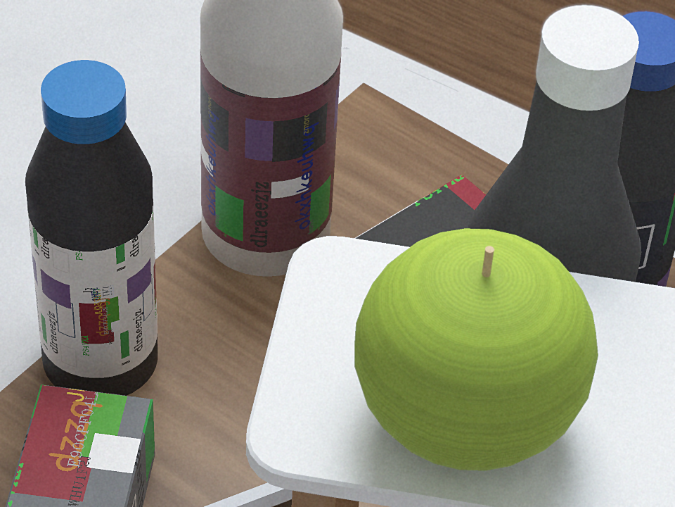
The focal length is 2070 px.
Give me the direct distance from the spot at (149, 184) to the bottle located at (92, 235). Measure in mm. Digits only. 29
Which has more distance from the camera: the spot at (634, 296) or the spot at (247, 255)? spot at (247, 255)
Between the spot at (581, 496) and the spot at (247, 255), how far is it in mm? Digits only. 291
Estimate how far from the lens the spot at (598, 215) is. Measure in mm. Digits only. 676
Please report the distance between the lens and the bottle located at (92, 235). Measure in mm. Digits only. 757
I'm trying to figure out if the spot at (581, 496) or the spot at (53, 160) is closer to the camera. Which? spot at (581, 496)
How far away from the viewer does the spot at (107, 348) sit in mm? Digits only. 805
